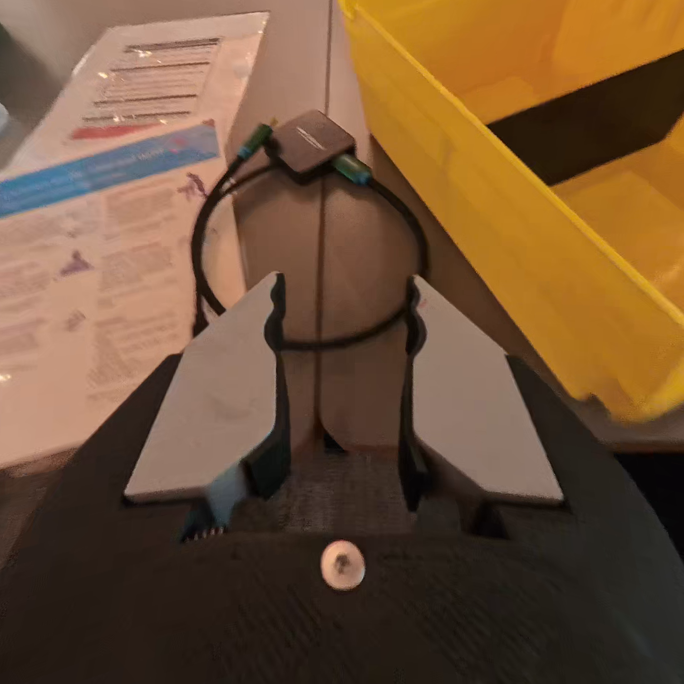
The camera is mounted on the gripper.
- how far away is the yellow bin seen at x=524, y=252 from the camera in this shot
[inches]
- 6.5 in
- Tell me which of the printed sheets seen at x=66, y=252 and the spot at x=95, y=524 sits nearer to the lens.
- the spot at x=95, y=524
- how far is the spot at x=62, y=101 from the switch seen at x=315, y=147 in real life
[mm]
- 318 mm
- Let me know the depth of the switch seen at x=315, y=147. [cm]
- 28.2 cm
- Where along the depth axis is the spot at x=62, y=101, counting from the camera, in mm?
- 382 mm
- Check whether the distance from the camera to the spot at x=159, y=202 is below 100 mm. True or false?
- false
